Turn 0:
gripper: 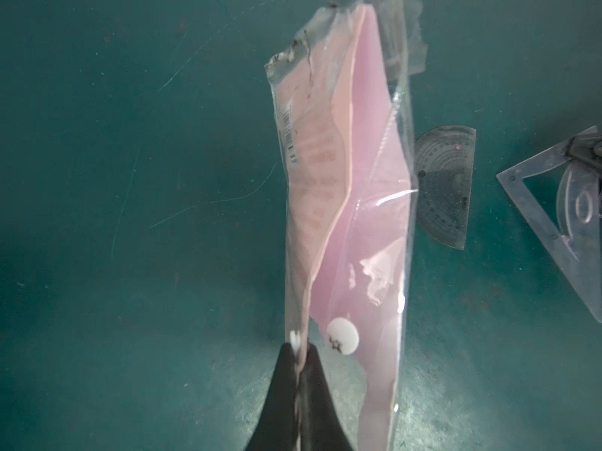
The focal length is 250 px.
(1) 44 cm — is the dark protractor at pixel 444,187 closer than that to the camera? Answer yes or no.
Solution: Yes.
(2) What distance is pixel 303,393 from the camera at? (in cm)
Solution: 7.4 cm.
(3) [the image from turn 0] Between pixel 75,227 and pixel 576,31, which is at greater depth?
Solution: Pixel 576,31.
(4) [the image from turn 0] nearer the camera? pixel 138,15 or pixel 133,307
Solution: Pixel 133,307.
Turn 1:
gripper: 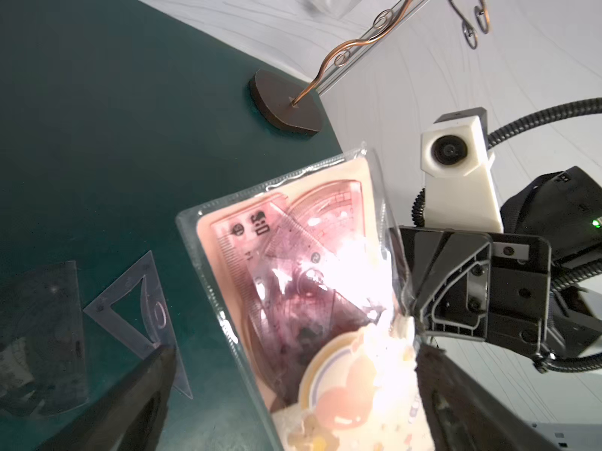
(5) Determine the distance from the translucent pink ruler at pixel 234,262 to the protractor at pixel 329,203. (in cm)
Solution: 4.5 cm.
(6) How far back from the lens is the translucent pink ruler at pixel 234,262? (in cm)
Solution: 9.9 cm.
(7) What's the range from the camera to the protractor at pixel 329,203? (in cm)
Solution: 10.8 cm.
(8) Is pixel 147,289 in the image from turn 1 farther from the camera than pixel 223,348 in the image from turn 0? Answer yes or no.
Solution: Yes.
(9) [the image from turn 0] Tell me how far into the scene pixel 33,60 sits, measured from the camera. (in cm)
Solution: 20.0 cm.
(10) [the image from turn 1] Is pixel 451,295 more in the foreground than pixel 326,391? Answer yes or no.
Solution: No.
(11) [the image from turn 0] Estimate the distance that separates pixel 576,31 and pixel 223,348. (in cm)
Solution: 40.6 cm.
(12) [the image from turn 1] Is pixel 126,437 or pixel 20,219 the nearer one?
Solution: Pixel 126,437.
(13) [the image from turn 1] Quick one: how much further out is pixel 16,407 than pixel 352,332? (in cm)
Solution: 4.5 cm.
